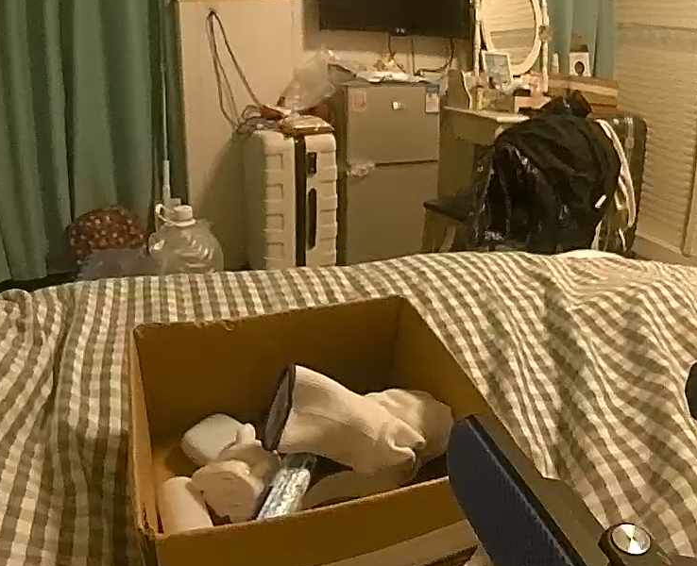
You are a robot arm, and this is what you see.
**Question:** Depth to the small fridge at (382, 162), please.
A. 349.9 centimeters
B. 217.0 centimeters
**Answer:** B.

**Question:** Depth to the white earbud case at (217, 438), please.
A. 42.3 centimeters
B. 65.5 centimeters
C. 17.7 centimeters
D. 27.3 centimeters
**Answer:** A.

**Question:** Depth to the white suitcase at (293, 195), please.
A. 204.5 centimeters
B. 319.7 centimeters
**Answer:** A.

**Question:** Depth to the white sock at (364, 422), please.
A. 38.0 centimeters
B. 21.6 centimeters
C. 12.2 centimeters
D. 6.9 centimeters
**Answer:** A.

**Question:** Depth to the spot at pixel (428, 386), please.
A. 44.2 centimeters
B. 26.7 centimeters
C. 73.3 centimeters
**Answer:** A.

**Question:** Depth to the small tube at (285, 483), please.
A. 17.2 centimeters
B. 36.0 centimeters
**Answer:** B.

